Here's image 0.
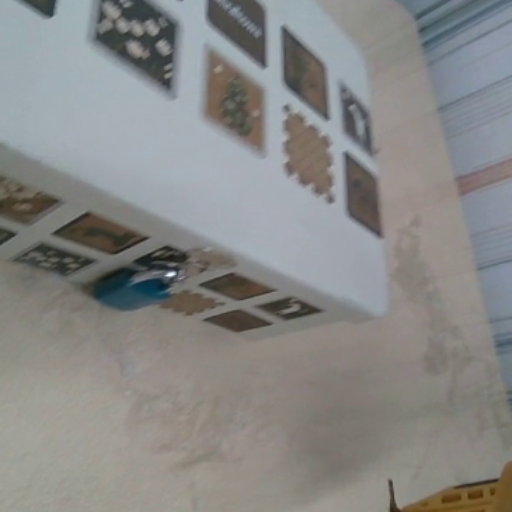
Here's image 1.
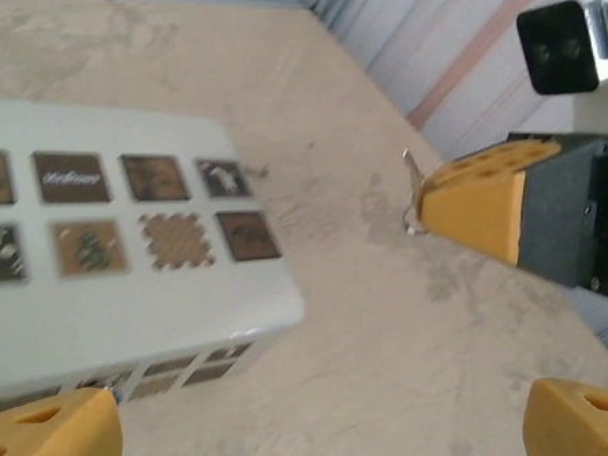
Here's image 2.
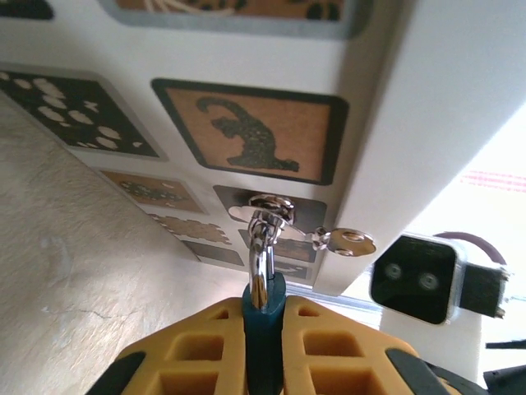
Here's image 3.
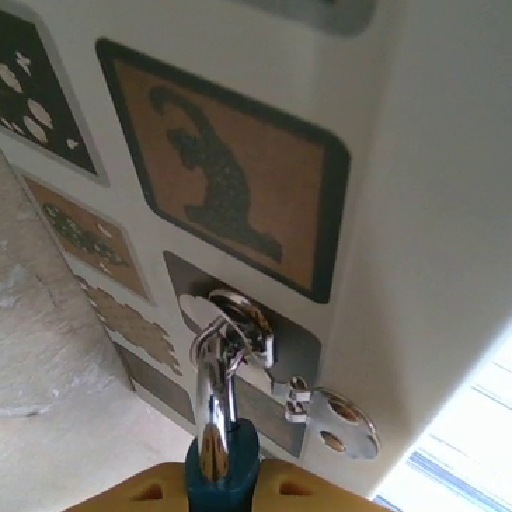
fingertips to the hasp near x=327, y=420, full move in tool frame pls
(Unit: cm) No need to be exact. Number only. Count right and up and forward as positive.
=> +2, +1, +1
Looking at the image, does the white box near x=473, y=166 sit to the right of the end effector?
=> Yes.
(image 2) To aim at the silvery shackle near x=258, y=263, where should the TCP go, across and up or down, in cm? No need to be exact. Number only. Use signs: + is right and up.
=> +0, +2
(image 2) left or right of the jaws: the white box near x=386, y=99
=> right
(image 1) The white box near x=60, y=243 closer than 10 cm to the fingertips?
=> No.
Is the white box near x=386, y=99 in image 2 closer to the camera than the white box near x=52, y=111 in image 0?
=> Yes.
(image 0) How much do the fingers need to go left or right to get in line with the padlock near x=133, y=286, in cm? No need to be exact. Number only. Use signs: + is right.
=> -4
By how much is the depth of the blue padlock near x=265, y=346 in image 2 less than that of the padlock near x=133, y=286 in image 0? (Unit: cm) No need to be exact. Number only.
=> 15
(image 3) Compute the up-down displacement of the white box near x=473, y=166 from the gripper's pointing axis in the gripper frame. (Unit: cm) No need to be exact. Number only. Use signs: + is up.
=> +6
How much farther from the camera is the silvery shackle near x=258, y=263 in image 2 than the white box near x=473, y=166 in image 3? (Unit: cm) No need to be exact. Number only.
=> 3
